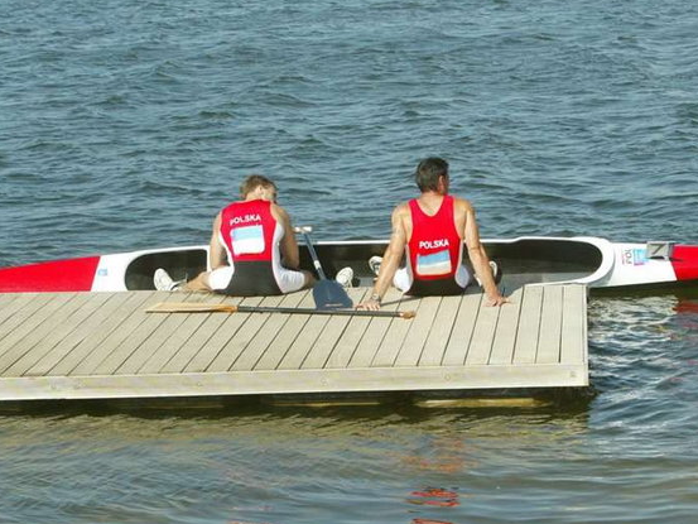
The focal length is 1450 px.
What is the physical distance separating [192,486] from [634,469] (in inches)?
105

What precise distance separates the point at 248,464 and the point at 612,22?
24.8 meters

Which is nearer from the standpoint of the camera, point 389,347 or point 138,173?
point 389,347

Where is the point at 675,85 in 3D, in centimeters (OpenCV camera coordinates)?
(555, -300, 2440)

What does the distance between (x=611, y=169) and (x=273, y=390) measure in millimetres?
10129

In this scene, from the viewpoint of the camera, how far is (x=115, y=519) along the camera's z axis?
8.23 metres

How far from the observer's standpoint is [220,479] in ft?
28.9

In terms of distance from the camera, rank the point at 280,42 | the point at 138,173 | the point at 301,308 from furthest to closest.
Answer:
the point at 280,42, the point at 138,173, the point at 301,308

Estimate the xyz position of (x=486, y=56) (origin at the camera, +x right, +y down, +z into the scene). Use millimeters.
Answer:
(2691, -4026, 28224)

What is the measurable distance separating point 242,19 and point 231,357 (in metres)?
26.4

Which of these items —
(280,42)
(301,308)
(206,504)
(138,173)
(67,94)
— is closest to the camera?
(206,504)

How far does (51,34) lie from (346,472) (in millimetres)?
26838

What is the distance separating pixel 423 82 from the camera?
25998mm

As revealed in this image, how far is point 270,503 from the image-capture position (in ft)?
27.5

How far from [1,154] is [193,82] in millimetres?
6305

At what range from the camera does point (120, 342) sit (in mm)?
10379

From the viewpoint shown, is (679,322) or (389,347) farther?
(679,322)

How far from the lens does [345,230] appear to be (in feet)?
53.7

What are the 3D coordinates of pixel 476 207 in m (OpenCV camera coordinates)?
(1.53, -0.65, 17.37)

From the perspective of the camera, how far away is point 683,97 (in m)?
23.2

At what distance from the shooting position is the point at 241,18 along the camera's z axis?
117 ft

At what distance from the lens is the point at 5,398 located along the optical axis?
32.1ft

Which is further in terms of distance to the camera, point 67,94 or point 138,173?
point 67,94
